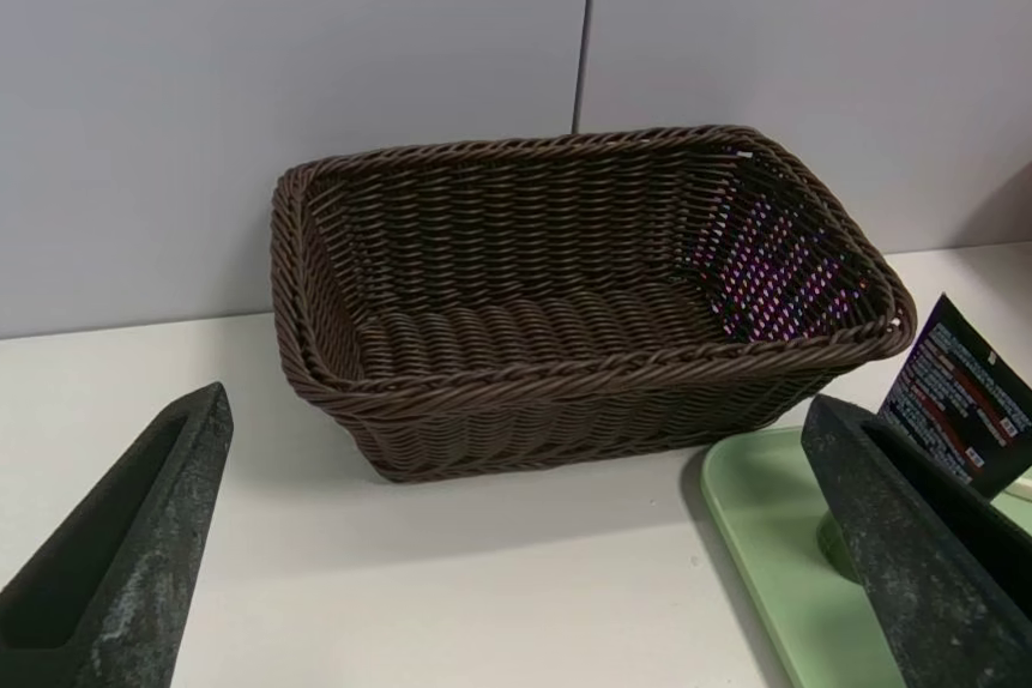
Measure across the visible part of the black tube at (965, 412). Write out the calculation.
Physical span ≈ 6.6 cm
Edge pixels: (911, 352), (1022, 474)
Apparent span = sqrt((1022 - 911)^2 + (474 - 352)^2) = 165 px
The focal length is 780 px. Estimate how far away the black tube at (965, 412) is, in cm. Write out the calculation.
Distance = focal length * physical span / apparent span = 780 * 6.6 / 165 = 31.2 cm
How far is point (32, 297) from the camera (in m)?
0.481
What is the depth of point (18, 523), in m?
0.400
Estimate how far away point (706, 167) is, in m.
0.468
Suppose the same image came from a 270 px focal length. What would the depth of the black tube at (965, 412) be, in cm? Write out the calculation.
Distance = focal length * physical span / apparent span = 270 * 6.6 / 165 = 10.8 cm
